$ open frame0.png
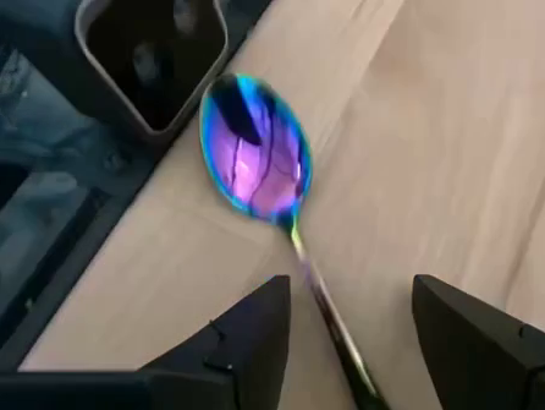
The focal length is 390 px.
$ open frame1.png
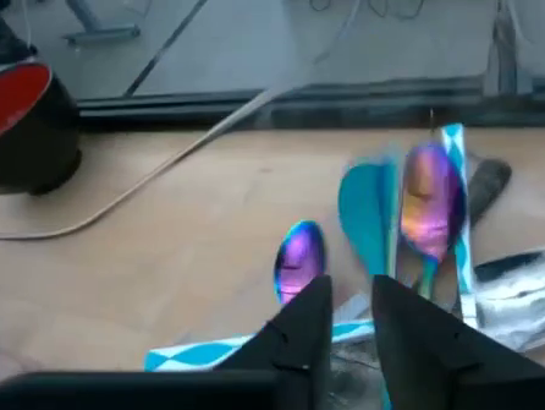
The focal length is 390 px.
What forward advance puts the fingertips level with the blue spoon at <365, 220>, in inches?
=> 2.7
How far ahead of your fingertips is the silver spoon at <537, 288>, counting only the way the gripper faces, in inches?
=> 2.1
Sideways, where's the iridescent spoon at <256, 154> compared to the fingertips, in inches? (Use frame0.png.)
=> 1.1 to the left
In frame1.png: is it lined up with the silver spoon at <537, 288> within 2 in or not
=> no
